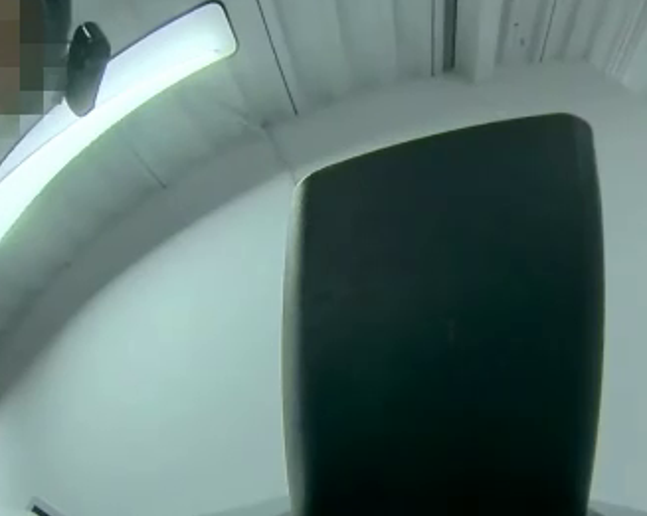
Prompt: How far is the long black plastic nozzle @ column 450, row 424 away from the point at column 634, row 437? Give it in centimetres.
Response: 85 cm.

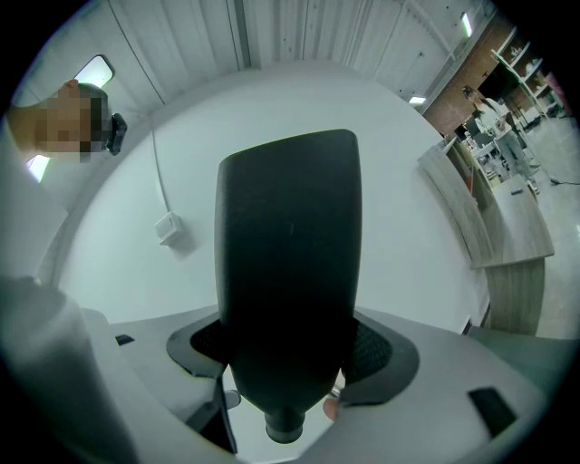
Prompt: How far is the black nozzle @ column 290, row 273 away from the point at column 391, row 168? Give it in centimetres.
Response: 69 cm.

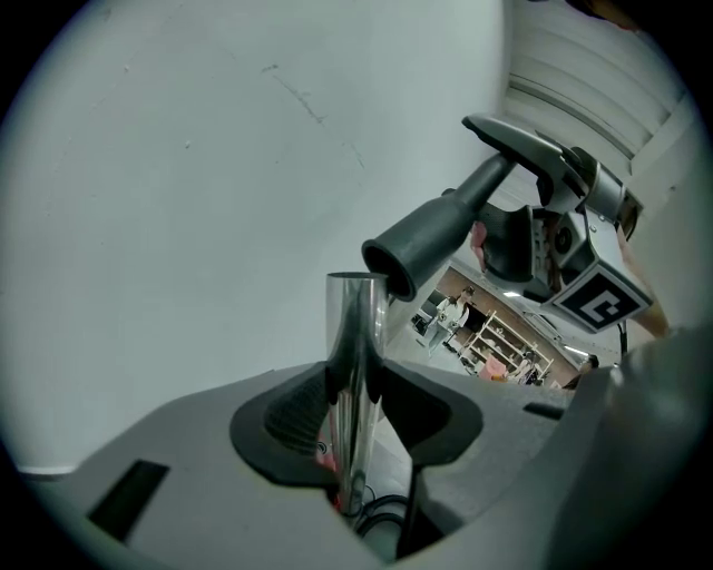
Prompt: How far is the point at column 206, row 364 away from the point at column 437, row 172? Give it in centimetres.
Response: 79 cm.

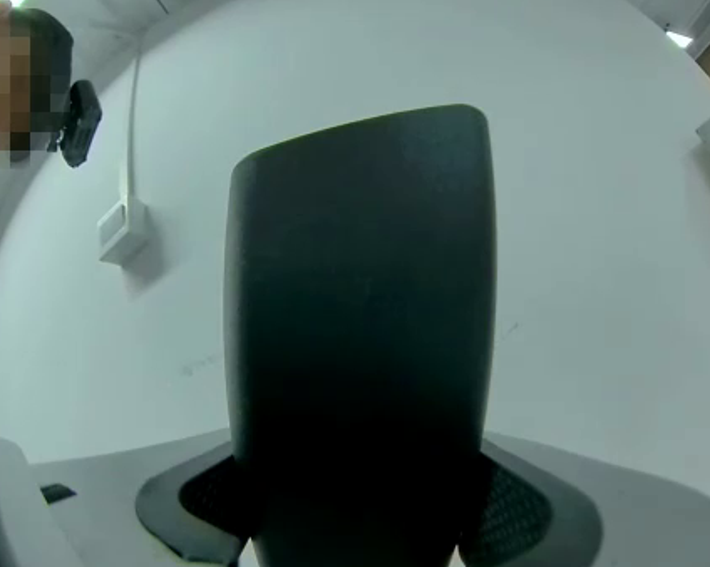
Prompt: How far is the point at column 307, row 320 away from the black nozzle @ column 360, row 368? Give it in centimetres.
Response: 2 cm.

